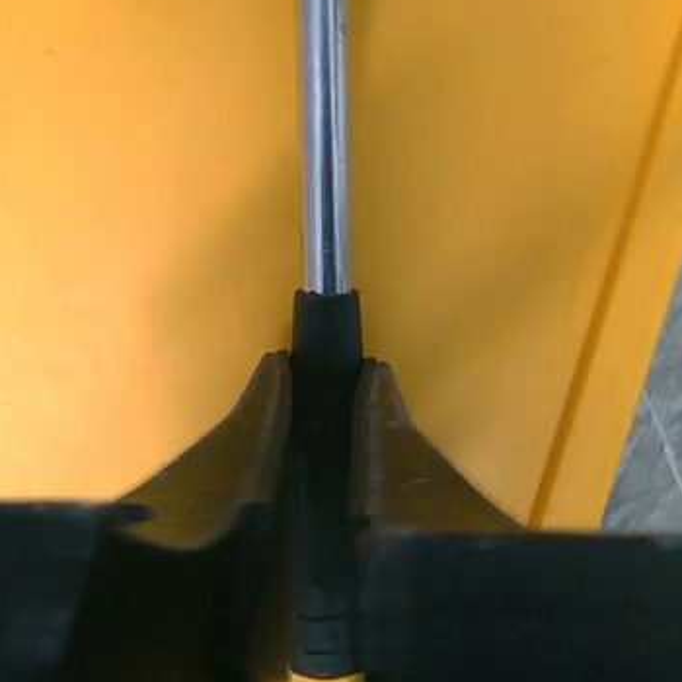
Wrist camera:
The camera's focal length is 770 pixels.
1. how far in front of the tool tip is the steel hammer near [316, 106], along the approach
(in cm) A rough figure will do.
About 3 centimetres
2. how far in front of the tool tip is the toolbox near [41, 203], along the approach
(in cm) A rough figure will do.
About 2 centimetres
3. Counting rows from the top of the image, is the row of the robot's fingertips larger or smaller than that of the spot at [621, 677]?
Smaller
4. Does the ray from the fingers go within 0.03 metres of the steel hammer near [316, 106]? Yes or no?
No
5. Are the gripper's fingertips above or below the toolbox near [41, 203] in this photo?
Below
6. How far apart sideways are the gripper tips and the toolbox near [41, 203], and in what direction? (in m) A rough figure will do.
Left: 0.06 metres
